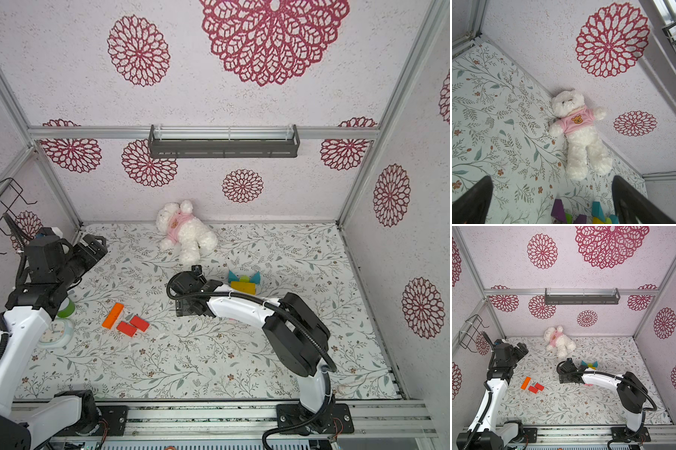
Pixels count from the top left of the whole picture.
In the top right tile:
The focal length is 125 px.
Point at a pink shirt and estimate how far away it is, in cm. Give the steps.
Pixel: (577, 125)
Opposite edges: (563, 129), (592, 112)
Size in pixels = √((592 - 563)² + (129 - 112)²) = 34 px
Real size ≈ 12.5 cm
Distance = focal length × real size / size in pixels = 125 × 12.5 / 34 = 46.0 cm
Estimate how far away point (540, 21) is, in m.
0.401
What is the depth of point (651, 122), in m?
0.541
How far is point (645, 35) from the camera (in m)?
0.349
